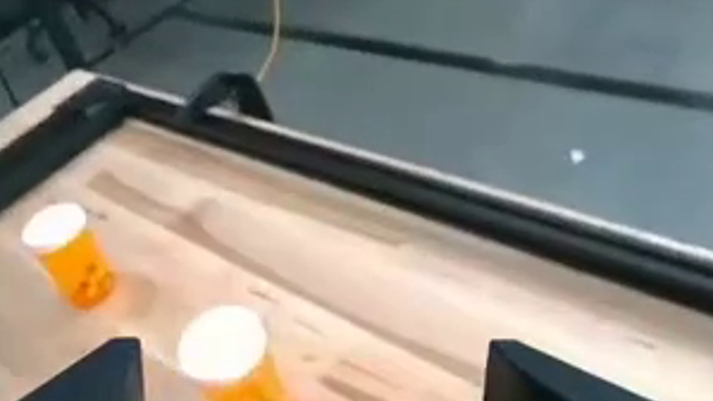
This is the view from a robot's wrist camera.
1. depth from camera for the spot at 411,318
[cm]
Estimated at 46.2cm.
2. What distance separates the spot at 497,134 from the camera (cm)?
212.9cm, roughly.
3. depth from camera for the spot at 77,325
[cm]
53.2cm, roughly.
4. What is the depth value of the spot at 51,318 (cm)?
Around 54.4cm.
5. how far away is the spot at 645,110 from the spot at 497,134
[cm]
Looks like 35.8cm.
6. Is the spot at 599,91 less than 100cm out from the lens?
No
